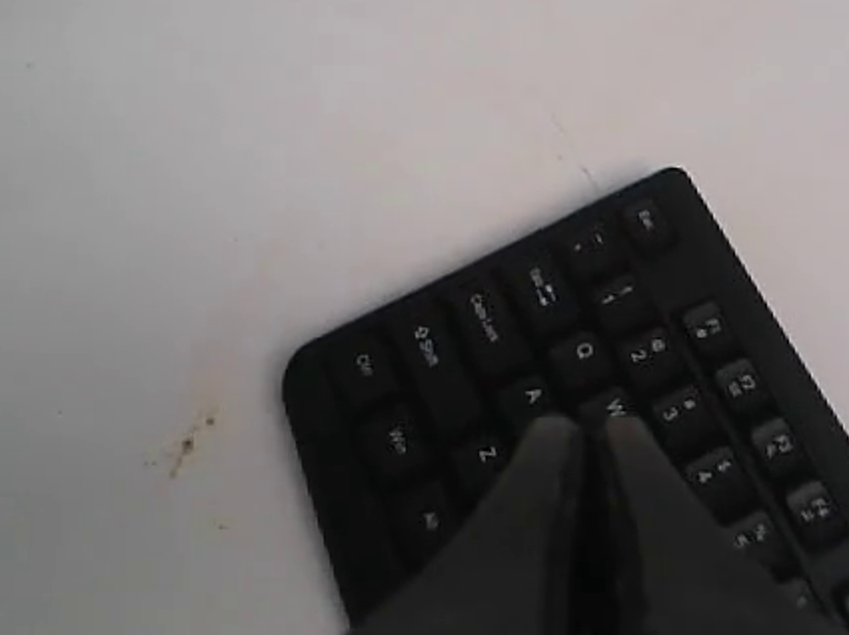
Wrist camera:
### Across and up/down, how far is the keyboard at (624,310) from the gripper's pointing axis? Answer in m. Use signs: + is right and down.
0.015, 0.038

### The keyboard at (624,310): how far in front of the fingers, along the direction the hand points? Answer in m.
0.161

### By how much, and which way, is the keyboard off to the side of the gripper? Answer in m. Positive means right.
0.015

